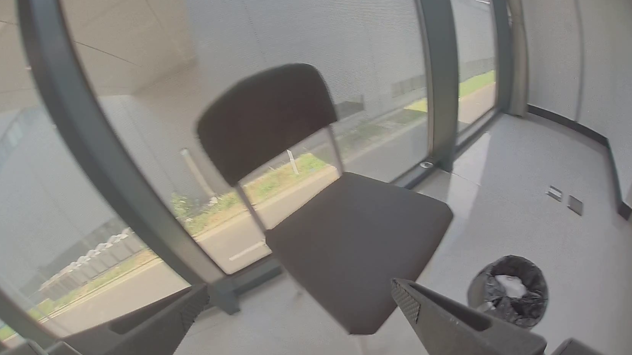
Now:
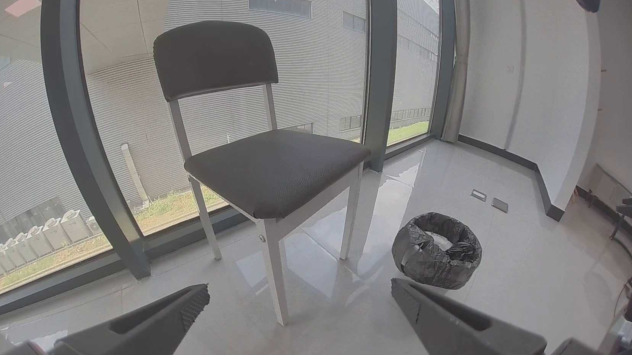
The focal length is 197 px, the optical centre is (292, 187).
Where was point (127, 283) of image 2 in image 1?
[220, 319]
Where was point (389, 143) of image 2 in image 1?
[459, 131]
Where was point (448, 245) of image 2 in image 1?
[521, 291]
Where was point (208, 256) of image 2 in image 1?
[290, 290]
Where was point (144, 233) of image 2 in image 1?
[227, 272]
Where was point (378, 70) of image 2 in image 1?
[439, 59]
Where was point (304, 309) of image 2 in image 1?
[381, 342]
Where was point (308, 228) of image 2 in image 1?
hidden
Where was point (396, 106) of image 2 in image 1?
[460, 89]
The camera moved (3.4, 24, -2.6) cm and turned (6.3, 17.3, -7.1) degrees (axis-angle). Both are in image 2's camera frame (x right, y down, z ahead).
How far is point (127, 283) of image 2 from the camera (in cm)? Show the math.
Match in image 1: (220, 319)
Lens distortion: too large to triangulate
Depth by eye ~ 59.0 cm
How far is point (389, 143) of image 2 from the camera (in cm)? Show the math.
Match in image 1: (459, 131)
Lens distortion: too large to triangulate
Depth by eye ~ 156.0 cm
